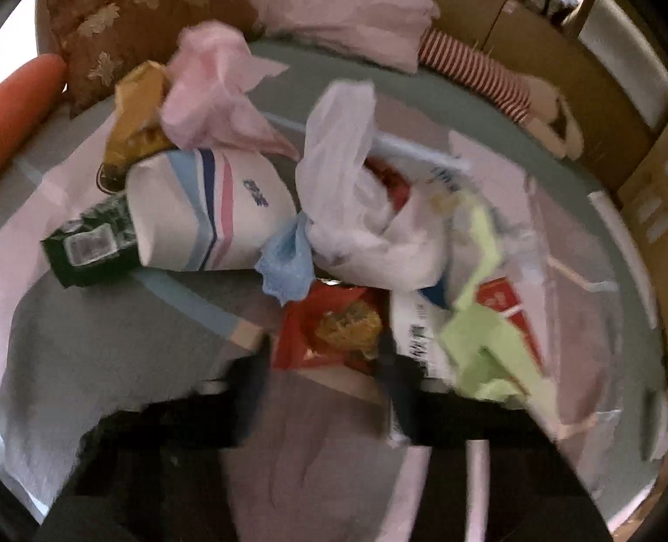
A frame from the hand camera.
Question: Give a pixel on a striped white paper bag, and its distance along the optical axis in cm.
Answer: x=210, y=211, 11.0 cm

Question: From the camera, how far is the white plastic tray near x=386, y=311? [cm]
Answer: I'd need a view that shows the white plastic tray, and this one doesn't.

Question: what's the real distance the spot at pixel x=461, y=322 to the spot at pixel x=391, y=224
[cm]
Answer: 7.0 cm.

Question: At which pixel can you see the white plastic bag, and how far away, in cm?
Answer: x=364, y=211, 11.0 cm

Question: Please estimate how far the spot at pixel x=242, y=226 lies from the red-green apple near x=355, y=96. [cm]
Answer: There isn't a red-green apple in this view.

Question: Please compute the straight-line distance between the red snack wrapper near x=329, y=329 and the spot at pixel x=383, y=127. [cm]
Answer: 26.5 cm.

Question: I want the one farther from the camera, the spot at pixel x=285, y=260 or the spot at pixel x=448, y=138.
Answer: The spot at pixel x=448, y=138.

